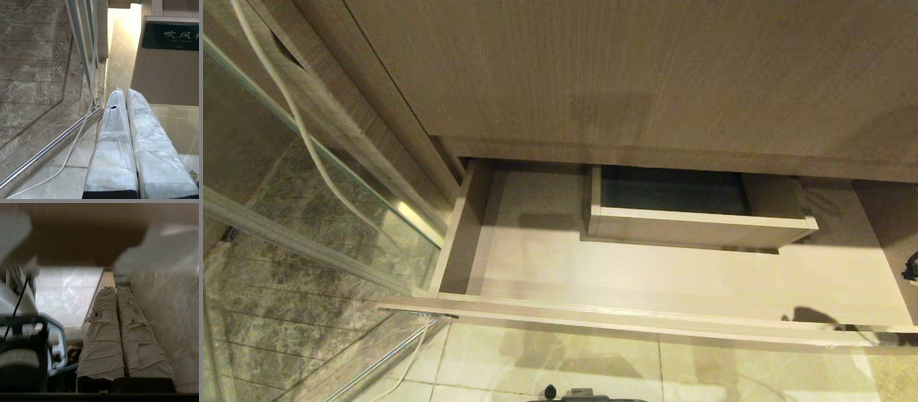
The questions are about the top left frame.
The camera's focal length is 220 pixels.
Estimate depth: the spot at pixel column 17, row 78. roughly 630 millimetres
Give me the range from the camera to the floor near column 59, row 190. roughly 524 millimetres
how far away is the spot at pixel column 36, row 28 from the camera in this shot roughly 698 millimetres
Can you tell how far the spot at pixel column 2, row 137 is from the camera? roughly 560 millimetres
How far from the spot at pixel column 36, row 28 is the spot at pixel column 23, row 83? roughly 196 millimetres
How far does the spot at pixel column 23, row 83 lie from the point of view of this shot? roughly 623 millimetres
